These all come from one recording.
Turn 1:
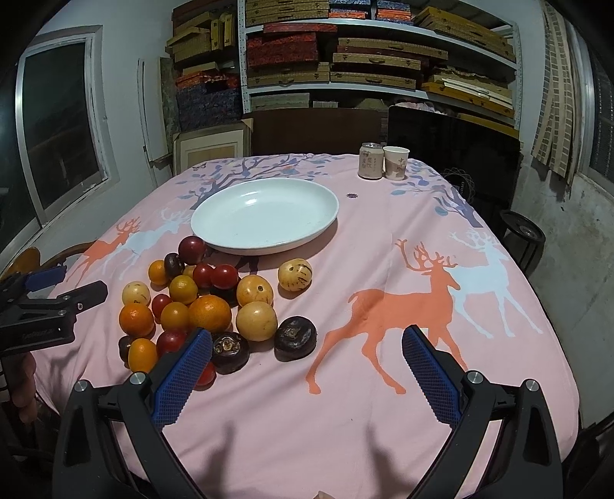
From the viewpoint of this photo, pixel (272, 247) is 0.300m away.
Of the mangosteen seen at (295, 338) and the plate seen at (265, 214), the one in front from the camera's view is the mangosteen.
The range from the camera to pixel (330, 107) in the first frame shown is 1.269m.
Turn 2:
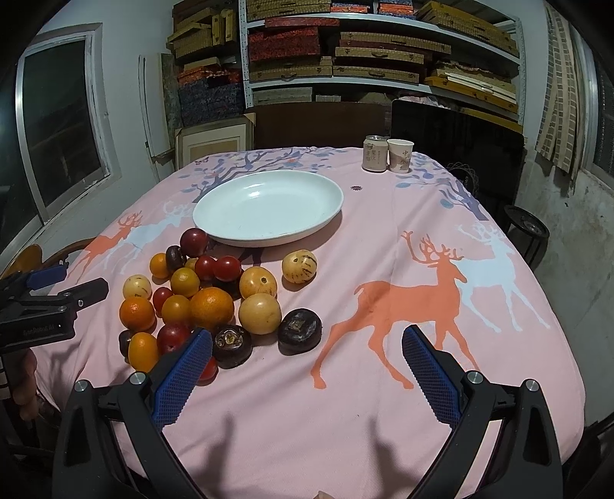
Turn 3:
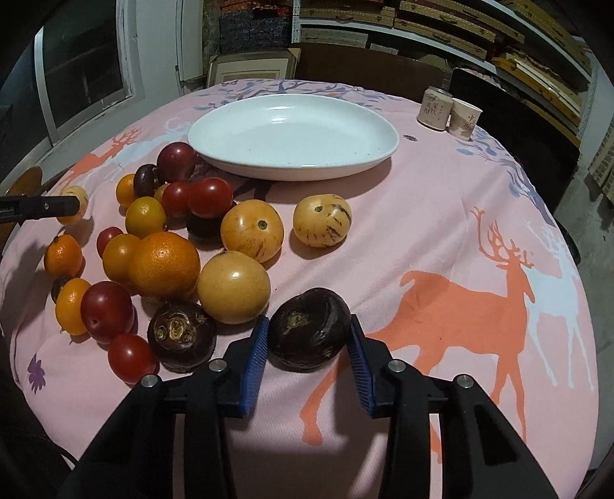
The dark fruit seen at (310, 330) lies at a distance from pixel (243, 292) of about 0.036m.
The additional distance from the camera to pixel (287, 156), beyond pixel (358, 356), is 0.154m.
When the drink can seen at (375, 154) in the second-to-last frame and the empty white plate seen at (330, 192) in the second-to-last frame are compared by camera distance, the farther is the drink can.
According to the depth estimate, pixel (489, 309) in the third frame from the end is 0.232m from the camera.
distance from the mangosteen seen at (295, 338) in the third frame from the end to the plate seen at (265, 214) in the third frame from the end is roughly 0.275m
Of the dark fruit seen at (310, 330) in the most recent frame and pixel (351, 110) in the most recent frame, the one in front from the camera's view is the dark fruit seen at (310, 330) in the most recent frame.
